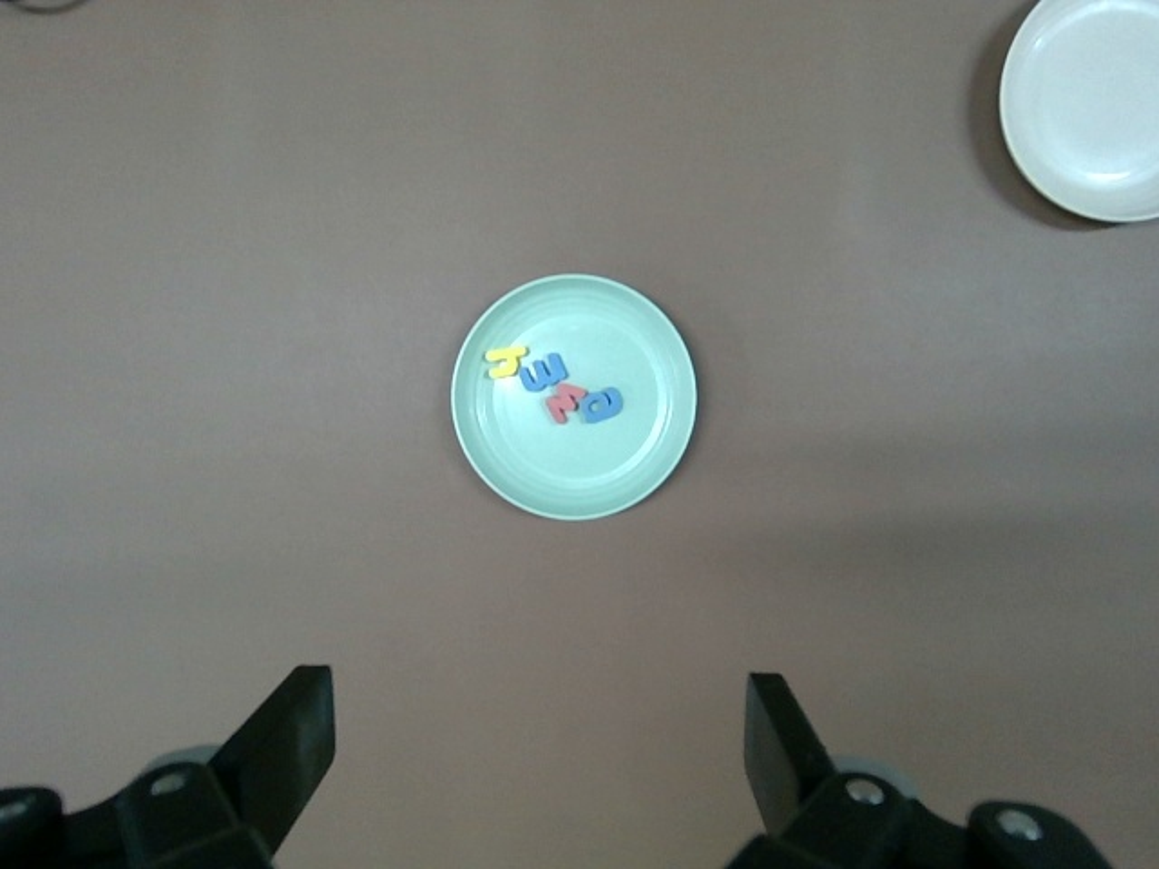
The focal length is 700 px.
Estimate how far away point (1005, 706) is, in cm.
60.3
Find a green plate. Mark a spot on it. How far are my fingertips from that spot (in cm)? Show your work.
Where the fingertips would meet: at (541, 707), depth ≈ 16.4 cm
Green plate: at (634, 346), depth ≈ 58.6 cm
Ahead = object depth − fingertip depth = 58.6 − 16.4 = 42.2 cm
Right of the fingertips ≈ 5.2 cm
Down from the fingertips ≈ -14.2 cm
Distance = √(ahead² + right² + down²) = √(42.2² + 5.2² + (-14.2)²) = 44.8 cm
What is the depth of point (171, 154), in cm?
59.5
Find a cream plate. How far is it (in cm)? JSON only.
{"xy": [1087, 100], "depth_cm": 55.7}
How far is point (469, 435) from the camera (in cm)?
58.3
